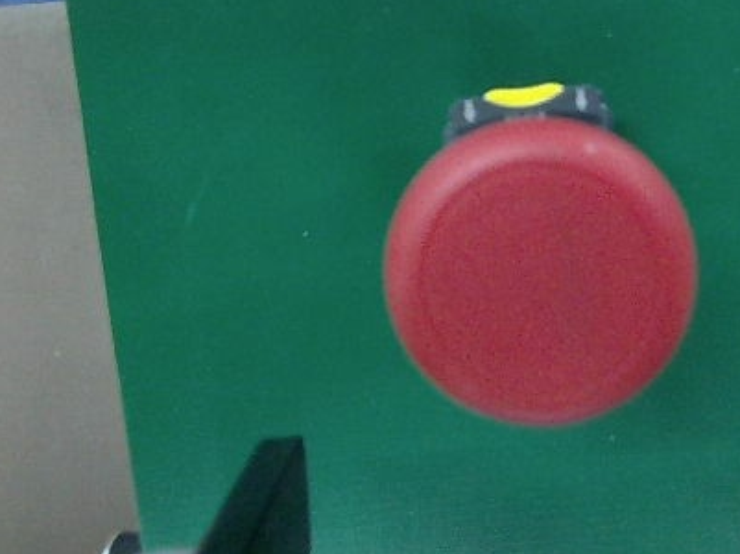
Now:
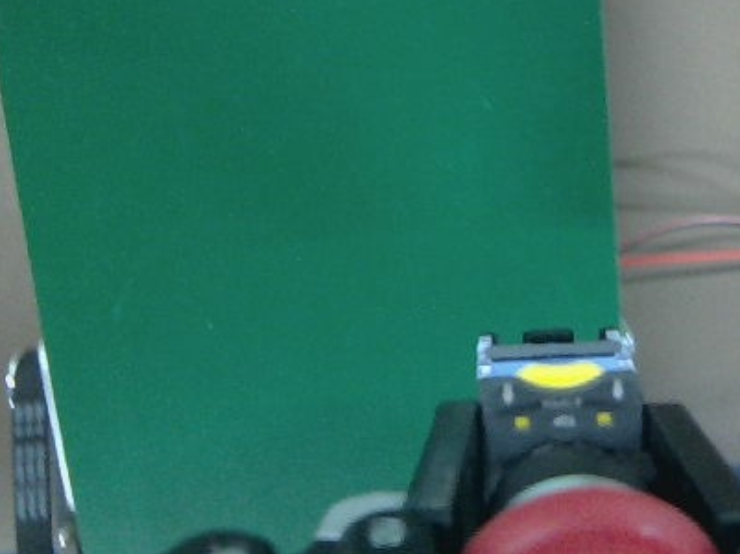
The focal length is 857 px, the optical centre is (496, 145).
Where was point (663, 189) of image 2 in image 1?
out of view
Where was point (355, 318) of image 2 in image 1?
[510, 543]
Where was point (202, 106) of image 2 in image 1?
[336, 288]
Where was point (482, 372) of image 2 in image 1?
out of view
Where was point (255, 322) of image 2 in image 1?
[390, 544]
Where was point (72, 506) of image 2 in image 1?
out of view
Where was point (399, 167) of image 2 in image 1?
hidden
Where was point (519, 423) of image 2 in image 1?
out of view
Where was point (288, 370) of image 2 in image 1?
out of view
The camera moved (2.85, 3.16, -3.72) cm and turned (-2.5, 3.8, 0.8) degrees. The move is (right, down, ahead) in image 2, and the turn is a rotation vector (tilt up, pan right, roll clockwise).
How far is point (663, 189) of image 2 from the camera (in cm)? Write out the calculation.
Same point in image 1: out of view, so can't triangulate
Depth ≈ 29.7 cm
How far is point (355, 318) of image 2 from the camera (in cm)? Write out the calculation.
Same point in image 1: (510, 543)
Lens distortion: small
With the camera's turn undone = (510, 543) rotated by (2.5, -3.8, -0.8) degrees = (459, 499)
Parallax in y = 499 - 318 = 181 px
Pixels from centre = 499 - 145 = 354 px
Depth = (focal length * move down - pixels from centre * move ahead) / parallax = (857 * 3.16 - 354 * (-3.72)) / 181 = (2708.12 - (-1316.88)) / 181 = 4025 / 181 = 22.2 cm
